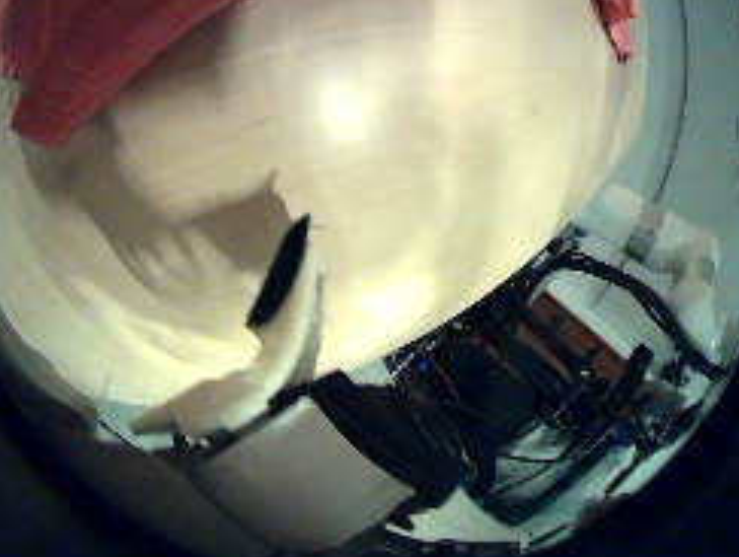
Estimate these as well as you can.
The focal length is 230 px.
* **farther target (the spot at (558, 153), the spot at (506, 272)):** the spot at (506, 272)
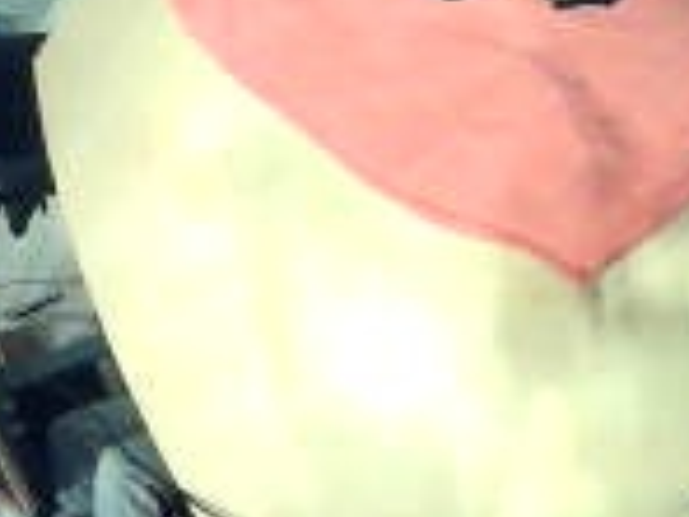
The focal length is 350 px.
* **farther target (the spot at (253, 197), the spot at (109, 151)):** the spot at (109, 151)
